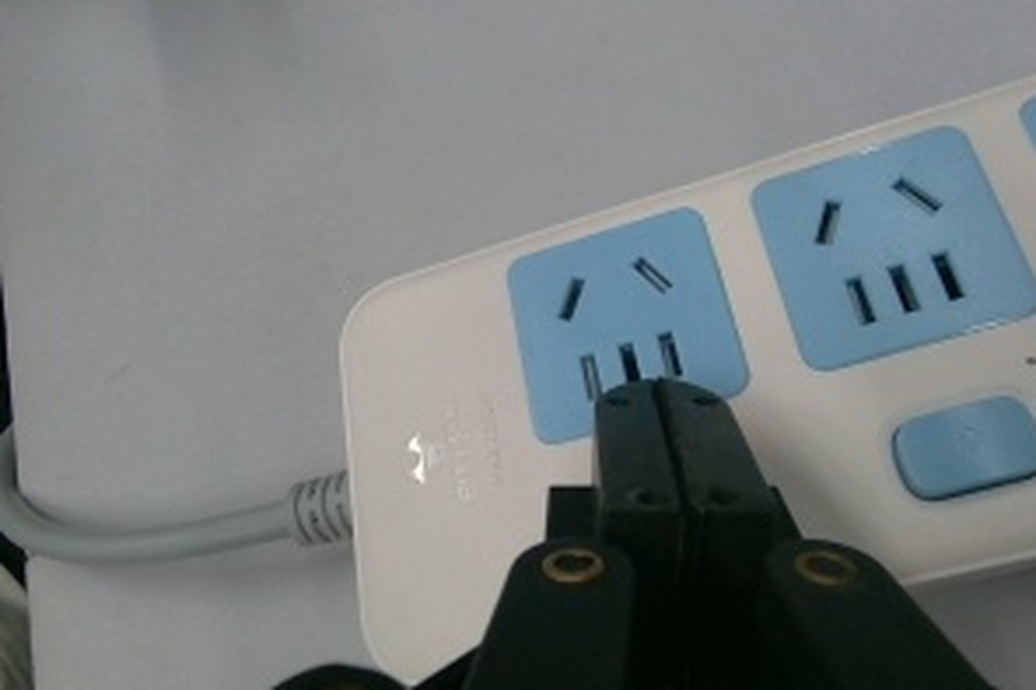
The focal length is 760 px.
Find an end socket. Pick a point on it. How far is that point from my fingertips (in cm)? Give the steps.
Where the fingertips would meet: pixel (636, 429), depth ~ 11.2 cm
End socket: pixel (631, 316), depth ~ 12.2 cm
Forward = object depth - fingertip depth = 12.2 - 11.2 = 1.0 cm
Right of the fingertips ~ 0.0 cm
Down from the fingertips ~ -1.7 cm
Straight-line distance = sqrt(forward**2 + right**2 + down**2) = sqrt(1.0**2 + 0.0**2 + (-1.7)**2) = 2.0 cm
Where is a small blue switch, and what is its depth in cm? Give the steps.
Location: (971, 443)
Opposite edges: (959, 408), (979, 490)
Apparent span = sqrt((979 - 959)**2 + (490 - 408)**2) = 84 px
Real span ~ 1.1 cm
Distance = focal length * real span / apparent span = 760 * 1.1 / 84 = 10.0 cm
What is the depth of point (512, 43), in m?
0.189
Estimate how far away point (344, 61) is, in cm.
20.3
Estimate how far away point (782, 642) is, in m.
0.063
